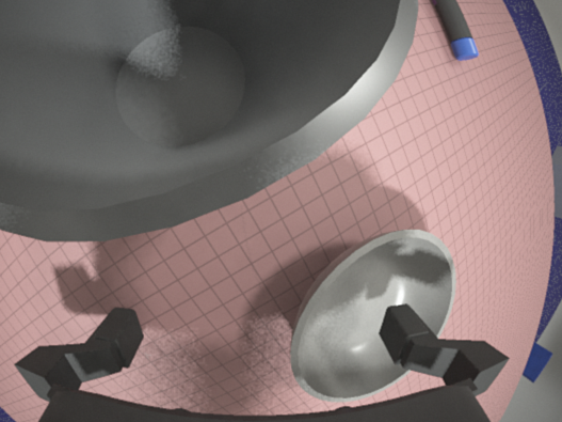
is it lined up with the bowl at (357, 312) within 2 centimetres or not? no
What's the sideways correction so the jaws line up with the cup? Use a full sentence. The side offset from the fingertips to the cup works out to 4.0 centimetres to the left.
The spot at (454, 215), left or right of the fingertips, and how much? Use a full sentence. To be in line with the spot at (454, 215), the fingertips should slide 11.5 centimetres to the right.
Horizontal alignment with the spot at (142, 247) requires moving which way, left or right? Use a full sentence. For alignment with the spot at (142, 247), the direction of travel is left.
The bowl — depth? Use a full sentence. The camera sees the bowl at a depth of 11.7 centimetres.
